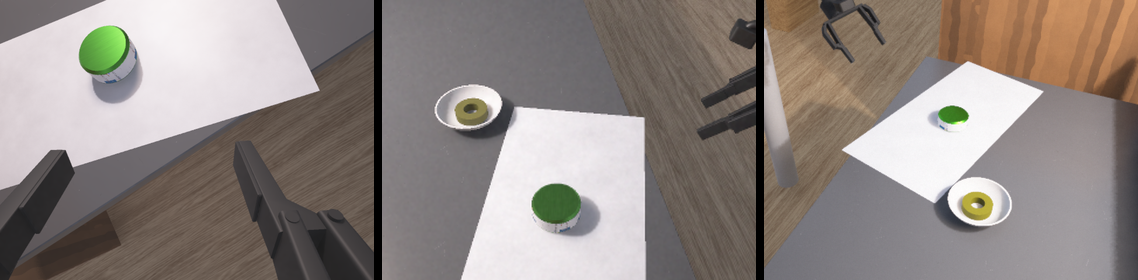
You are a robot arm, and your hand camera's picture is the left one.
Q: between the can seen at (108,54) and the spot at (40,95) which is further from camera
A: the spot at (40,95)
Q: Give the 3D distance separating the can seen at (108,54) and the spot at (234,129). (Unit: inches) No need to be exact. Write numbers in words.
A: thirty-one inches
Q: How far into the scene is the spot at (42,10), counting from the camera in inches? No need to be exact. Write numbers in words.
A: seventeen inches
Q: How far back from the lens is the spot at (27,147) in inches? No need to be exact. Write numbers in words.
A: fourteen inches
